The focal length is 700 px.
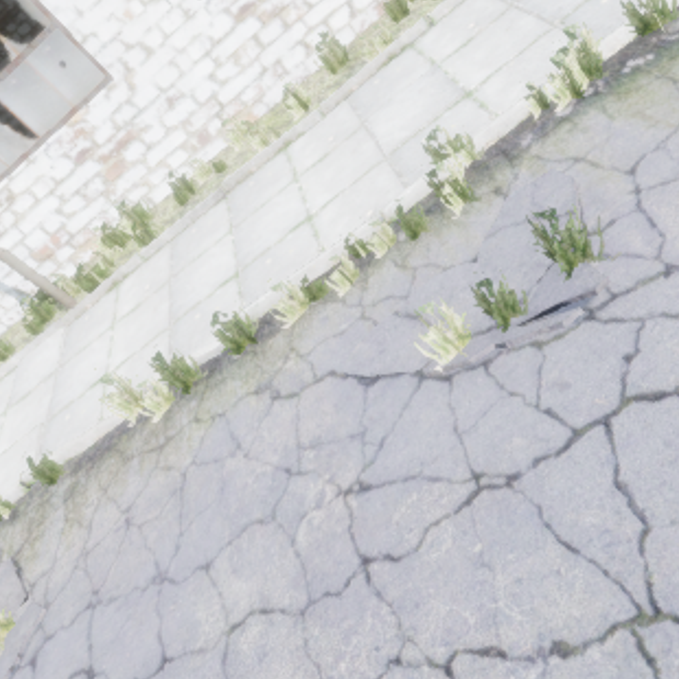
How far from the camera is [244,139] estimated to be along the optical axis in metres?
9.88

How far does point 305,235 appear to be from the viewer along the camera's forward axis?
23.3 feet

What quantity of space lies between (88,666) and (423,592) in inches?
109

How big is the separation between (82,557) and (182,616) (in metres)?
1.63

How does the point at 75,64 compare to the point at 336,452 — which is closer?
the point at 336,452

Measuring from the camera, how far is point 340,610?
416 centimetres

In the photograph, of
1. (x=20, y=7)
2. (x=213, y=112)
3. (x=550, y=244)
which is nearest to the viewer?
(x=550, y=244)

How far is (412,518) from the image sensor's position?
4232 millimetres

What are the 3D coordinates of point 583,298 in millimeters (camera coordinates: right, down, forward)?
(1471, -267, 4360)

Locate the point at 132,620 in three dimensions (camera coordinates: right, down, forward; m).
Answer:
(-1.51, 2.01, 5.18)

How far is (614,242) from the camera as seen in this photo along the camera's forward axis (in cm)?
454

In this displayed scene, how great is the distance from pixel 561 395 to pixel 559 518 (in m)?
0.73

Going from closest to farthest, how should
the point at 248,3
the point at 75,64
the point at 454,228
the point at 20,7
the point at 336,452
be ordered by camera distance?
the point at 336,452 < the point at 454,228 < the point at 248,3 < the point at 20,7 < the point at 75,64

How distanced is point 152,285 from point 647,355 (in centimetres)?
636

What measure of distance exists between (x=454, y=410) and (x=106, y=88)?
295 inches

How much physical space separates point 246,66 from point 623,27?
18.3 ft

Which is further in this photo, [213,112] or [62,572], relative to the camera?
[213,112]

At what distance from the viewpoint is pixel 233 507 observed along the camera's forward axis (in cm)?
526

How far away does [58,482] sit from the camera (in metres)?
7.13

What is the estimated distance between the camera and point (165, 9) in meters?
8.98

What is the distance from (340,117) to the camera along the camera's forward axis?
8350 mm

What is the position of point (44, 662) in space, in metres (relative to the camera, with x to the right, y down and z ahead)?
(-2.29, 2.47, 5.52)
